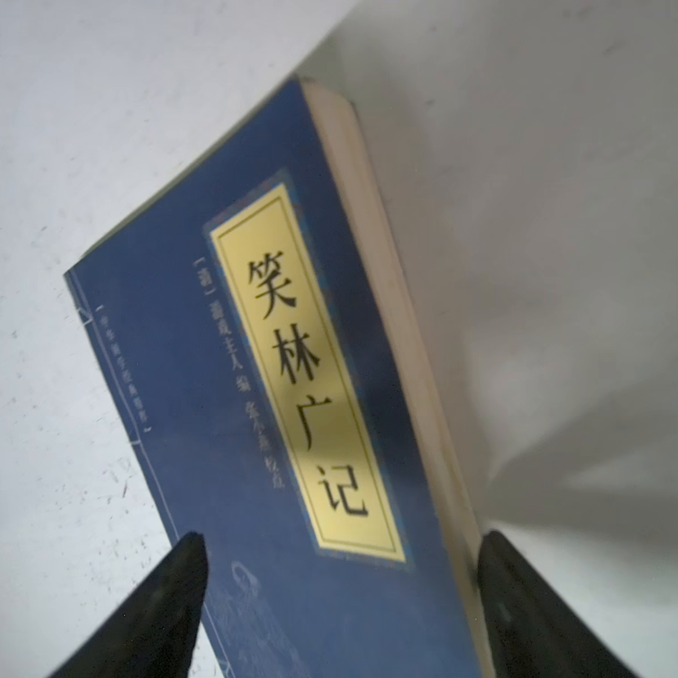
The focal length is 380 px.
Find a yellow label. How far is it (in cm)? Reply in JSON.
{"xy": [260, 248], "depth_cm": 9.5}
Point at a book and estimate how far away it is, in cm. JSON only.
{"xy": [241, 298], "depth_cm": 10.2}
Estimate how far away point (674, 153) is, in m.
0.073
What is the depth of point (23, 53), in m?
0.143
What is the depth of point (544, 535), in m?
0.102
